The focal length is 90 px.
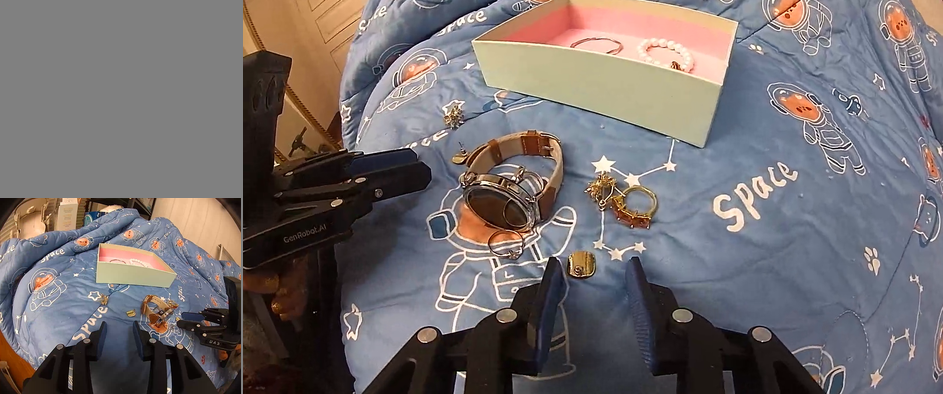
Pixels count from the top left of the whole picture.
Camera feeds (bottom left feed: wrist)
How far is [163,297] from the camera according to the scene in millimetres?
202

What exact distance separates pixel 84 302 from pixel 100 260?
0.571 feet

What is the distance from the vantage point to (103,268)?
164 mm

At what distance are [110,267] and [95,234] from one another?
21.9 cm

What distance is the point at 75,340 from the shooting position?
0.096 meters

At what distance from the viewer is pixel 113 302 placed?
6.34 inches

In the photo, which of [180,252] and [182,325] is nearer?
[182,325]

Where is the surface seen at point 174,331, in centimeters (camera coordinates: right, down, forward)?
(9.8, 5.7, 14.1)

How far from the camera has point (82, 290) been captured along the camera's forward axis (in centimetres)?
15.8

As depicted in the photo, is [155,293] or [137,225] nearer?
[155,293]

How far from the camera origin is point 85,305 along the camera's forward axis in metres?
0.140

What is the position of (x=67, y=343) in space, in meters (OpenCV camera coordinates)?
(-0.064, 0.054, 0.091)

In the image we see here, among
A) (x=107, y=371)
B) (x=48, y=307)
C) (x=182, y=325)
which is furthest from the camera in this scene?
(x=182, y=325)

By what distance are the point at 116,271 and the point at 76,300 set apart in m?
0.091

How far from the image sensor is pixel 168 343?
120 millimetres

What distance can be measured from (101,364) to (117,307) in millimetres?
94

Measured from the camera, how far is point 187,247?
1.328 feet
